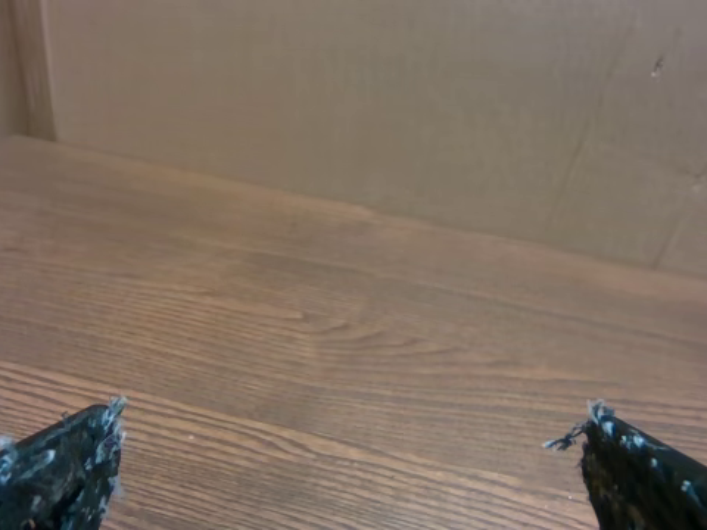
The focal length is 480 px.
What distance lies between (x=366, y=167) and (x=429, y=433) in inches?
14.84

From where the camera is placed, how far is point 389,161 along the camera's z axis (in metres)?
0.599

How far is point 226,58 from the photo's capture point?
57.6cm

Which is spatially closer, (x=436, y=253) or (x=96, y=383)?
(x=96, y=383)

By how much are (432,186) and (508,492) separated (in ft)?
1.304

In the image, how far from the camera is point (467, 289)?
1.593 ft

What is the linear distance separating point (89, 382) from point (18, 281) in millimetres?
141

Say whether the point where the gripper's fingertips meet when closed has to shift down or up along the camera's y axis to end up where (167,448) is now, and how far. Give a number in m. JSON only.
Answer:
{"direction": "down", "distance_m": 0.073}

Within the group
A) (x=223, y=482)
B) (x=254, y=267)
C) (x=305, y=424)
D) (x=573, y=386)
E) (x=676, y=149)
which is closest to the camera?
(x=223, y=482)

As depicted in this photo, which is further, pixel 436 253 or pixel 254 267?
pixel 436 253

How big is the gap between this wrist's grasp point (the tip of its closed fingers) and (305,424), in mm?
224

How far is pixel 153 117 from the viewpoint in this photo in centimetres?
62.5

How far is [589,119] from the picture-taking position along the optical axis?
54.1cm

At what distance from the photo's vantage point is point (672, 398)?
0.383 m

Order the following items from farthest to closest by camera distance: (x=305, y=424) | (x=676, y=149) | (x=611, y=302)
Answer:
(x=676, y=149)
(x=611, y=302)
(x=305, y=424)

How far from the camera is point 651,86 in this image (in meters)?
0.516

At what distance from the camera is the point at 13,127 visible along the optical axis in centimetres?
66.1

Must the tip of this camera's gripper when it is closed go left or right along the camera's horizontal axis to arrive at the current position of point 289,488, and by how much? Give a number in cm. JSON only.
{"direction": "left", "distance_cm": 3.6}

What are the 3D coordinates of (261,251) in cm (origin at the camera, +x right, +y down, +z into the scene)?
(-9.4, -1.4, 48.9)

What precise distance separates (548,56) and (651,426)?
1.269 feet

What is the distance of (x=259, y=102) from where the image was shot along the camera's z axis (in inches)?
23.37

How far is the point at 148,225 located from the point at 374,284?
9.62 inches

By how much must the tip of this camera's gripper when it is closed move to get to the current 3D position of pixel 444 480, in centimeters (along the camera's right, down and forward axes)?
(5.4, 9.6, 19.1)

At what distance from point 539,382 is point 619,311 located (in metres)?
0.179

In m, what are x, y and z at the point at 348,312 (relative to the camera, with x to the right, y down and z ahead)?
(-0.004, 0.042, 0.420)

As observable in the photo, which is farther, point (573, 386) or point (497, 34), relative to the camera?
point (497, 34)

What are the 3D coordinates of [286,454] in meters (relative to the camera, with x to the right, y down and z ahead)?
(-0.040, 0.113, 0.286)
